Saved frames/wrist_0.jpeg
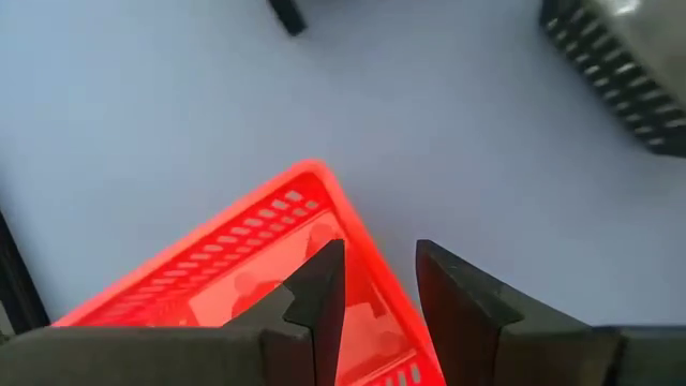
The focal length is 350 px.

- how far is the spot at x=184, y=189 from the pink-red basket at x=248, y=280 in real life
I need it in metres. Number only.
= 0.062
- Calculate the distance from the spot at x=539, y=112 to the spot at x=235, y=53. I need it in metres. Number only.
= 0.166
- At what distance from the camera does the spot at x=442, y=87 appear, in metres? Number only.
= 0.182
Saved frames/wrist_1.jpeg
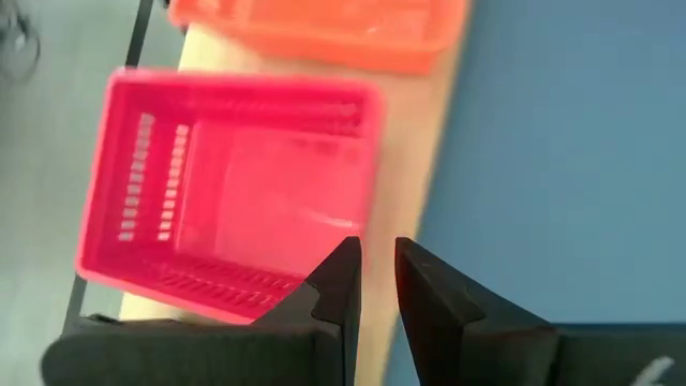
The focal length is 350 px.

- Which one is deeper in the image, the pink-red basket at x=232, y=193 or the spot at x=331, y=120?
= pink-red basket at x=232, y=193
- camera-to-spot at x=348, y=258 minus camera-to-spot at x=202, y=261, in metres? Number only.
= -0.132
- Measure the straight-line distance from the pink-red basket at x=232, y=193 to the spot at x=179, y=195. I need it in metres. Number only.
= 0.035
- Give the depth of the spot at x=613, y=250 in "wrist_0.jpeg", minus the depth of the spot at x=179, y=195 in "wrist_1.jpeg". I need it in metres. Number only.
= -0.058
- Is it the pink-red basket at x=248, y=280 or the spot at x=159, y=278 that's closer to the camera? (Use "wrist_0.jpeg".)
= spot at x=159, y=278
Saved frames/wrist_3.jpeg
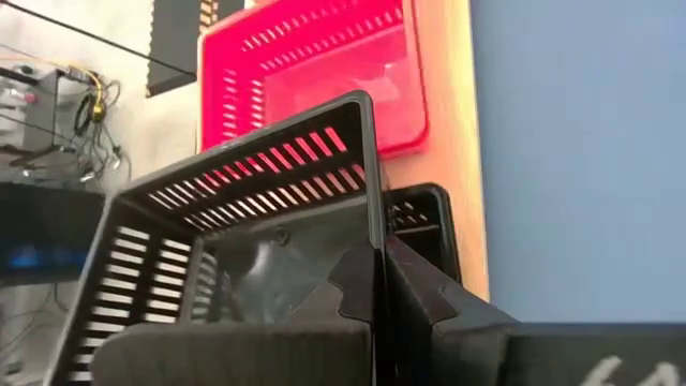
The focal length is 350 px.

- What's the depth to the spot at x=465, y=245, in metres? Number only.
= 0.204
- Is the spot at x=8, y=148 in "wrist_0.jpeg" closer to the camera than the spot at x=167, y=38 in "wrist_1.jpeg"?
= yes
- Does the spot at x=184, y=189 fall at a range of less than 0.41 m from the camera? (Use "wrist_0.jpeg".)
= yes
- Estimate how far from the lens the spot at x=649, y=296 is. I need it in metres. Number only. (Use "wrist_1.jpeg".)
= 0.201
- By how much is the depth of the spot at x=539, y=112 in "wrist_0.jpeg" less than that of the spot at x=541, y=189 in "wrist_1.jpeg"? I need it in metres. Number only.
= 0.044
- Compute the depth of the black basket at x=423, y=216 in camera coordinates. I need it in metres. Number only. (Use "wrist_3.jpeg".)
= 0.189
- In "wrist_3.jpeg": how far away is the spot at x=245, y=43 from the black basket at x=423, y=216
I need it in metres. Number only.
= 0.177
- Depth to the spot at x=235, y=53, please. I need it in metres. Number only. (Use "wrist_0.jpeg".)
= 0.193
